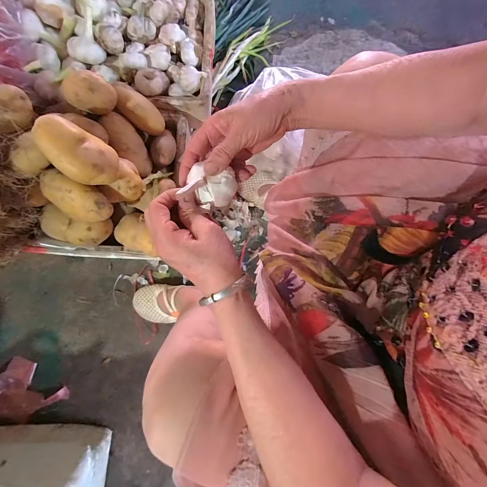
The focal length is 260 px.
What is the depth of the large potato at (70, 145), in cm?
39.2
